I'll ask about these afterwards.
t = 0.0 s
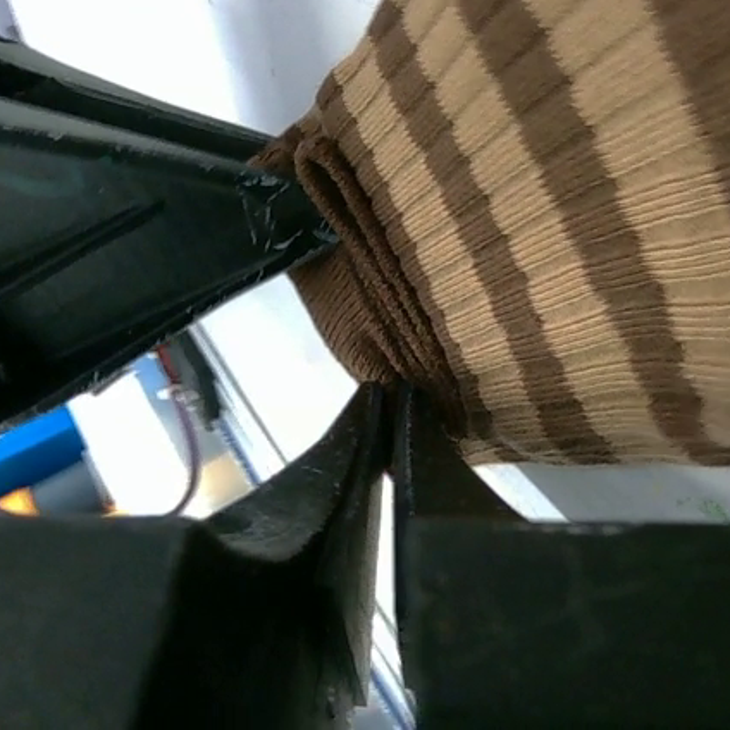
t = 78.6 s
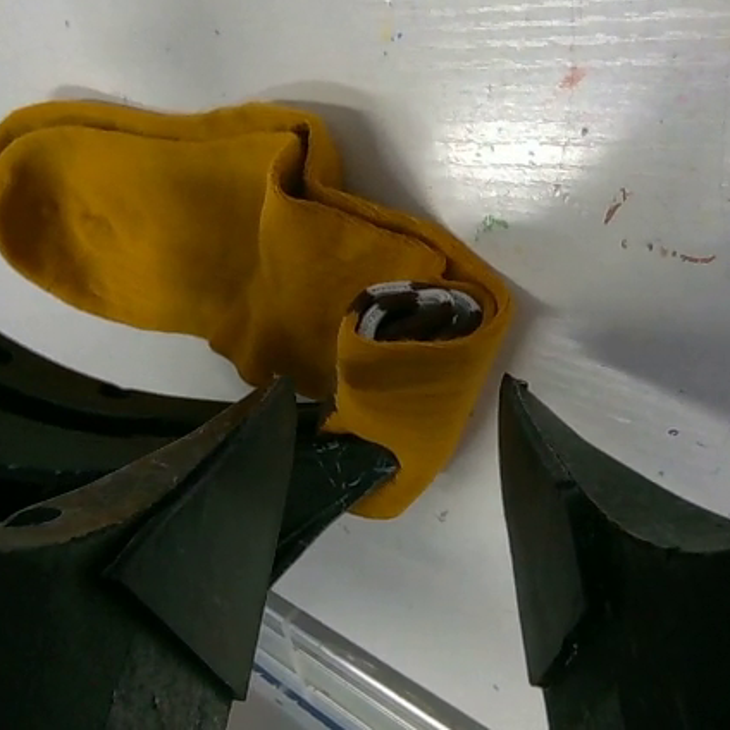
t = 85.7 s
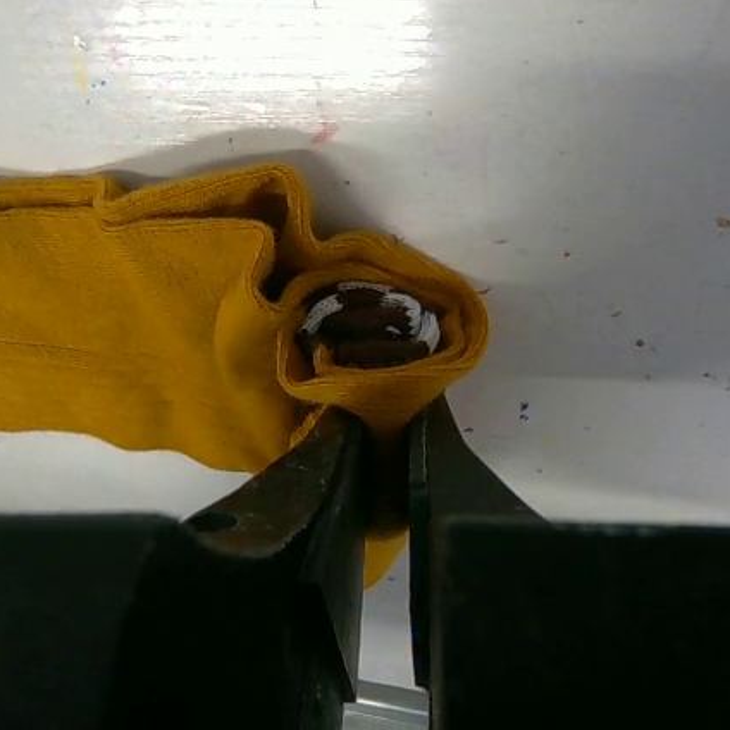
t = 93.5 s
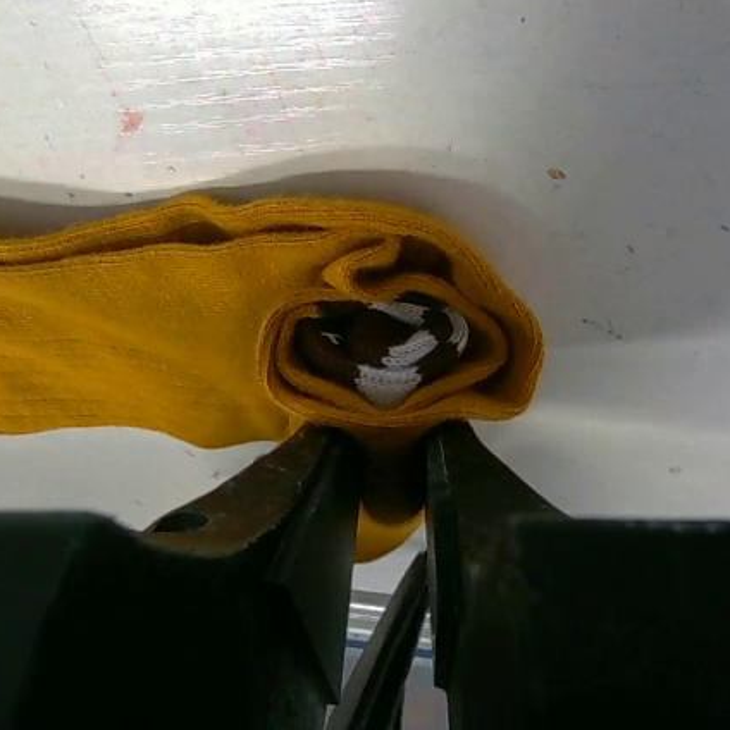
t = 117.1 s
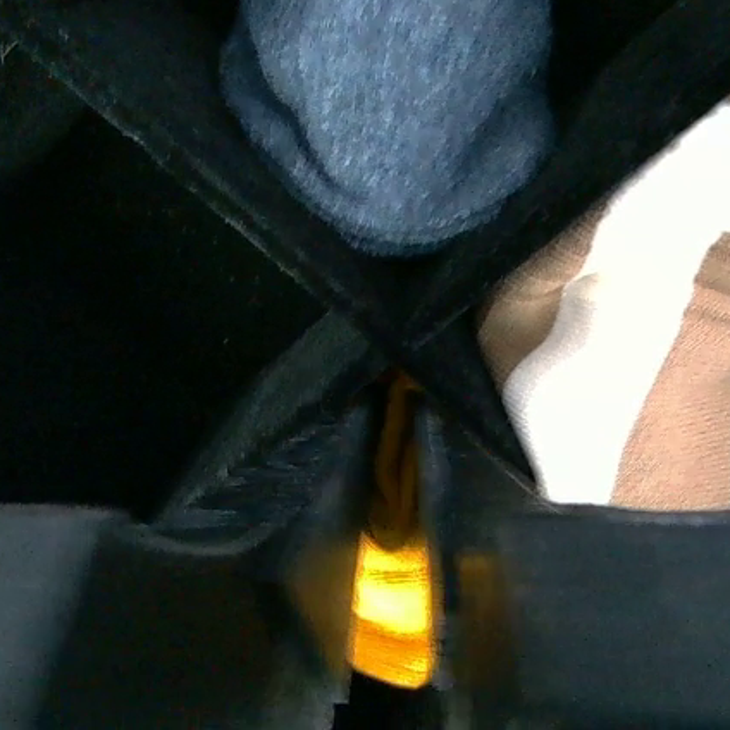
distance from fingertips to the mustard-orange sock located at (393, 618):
5 centimeters
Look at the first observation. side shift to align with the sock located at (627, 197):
right 3 centimeters
